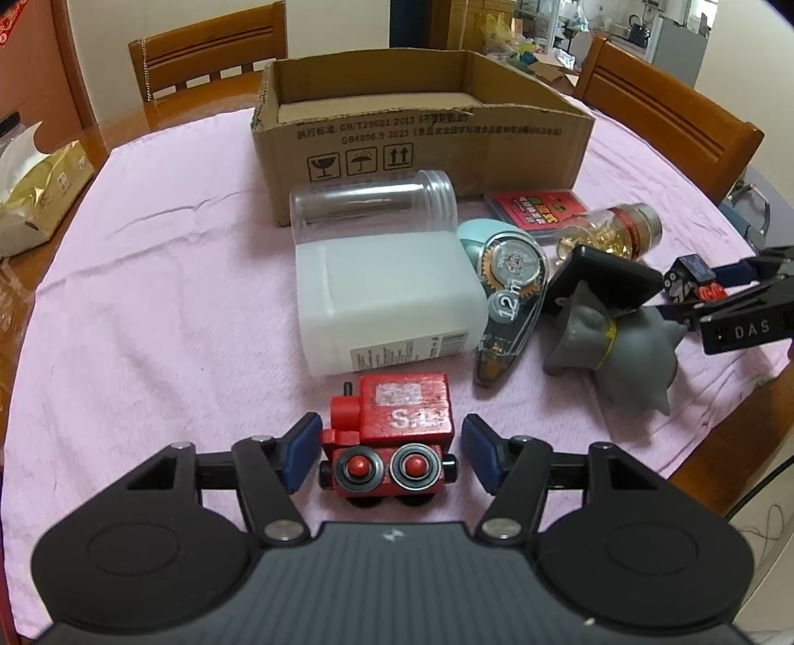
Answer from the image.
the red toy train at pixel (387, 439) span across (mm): 47
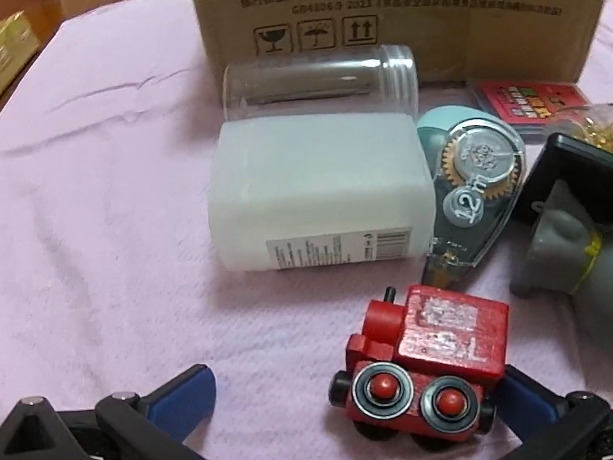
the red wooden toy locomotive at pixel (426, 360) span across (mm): 48
